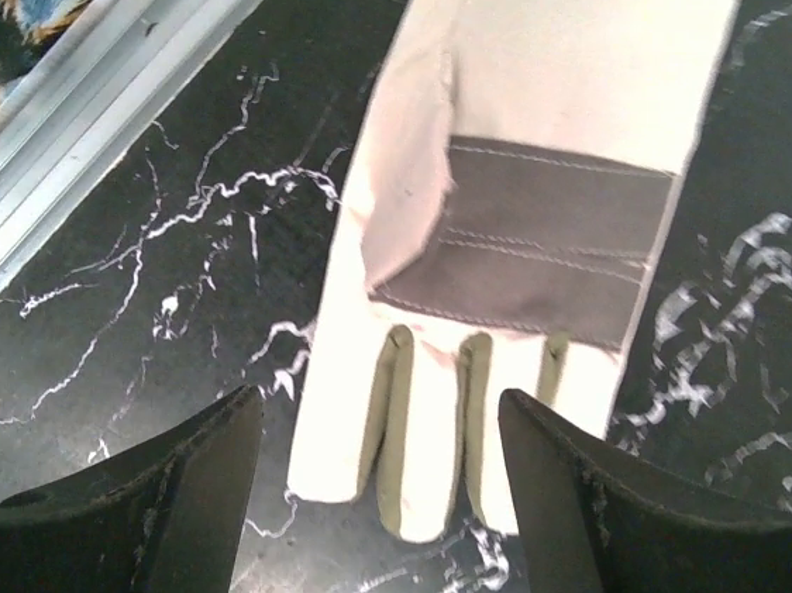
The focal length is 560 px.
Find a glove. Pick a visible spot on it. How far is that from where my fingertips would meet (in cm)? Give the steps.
Where the fingertips would meet: at (379, 399), depth: about 14.9 cm
Glove: at (531, 127), depth: about 21.6 cm
Forward = object depth - fingertip depth = 21.6 - 14.9 = 6.7 cm
Right of the fingertips: about 6.0 cm
Down from the fingertips: about -9.8 cm
Total distance = sqrt(forward^2 + right^2 + down^2) = sqrt(6.7^2 + 6.0^2 + (-9.8)^2) = 13.3 cm
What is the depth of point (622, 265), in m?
0.23
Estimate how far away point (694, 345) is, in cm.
25.0
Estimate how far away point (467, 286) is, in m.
0.23
